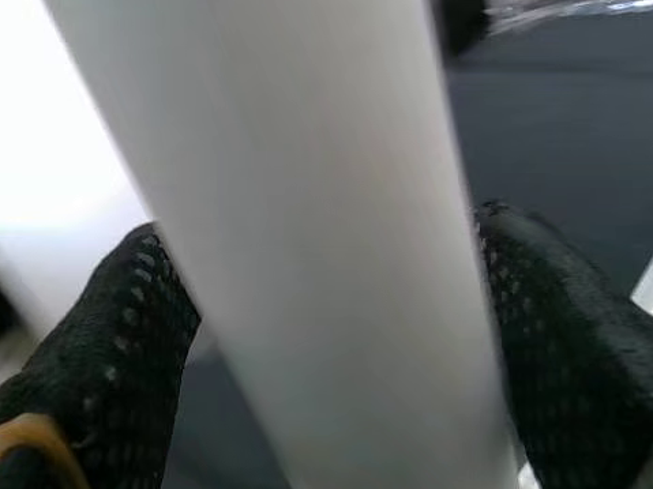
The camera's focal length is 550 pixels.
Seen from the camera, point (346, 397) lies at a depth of 68 mm.
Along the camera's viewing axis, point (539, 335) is 70 mm out.
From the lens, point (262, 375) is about 71 mm away.
